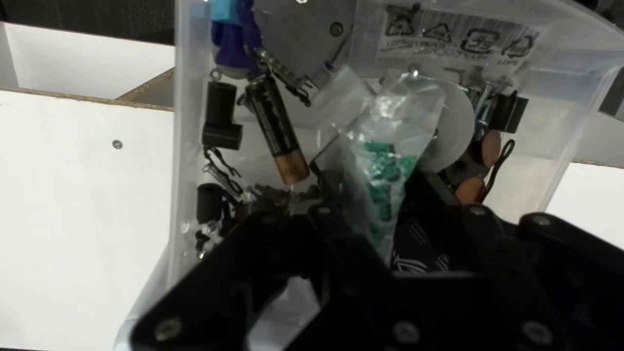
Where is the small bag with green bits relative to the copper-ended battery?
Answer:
The bag with green bits is to the right of the battery, in the same bin.
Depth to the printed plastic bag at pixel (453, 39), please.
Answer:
Approx. 13.9 cm
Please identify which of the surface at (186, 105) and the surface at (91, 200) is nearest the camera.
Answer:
The surface at (186, 105)
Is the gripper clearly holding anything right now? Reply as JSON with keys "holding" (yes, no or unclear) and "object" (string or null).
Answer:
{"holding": "unclear", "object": null}
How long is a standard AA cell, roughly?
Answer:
A standard AA cell is about 50 mm long.
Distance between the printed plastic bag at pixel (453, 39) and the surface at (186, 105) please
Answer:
Approx. 10.6 cm
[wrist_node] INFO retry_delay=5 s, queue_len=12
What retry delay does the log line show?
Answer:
The log line shows a retry delay of 5 s.
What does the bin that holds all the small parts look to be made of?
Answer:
It looks like translucent plastic.
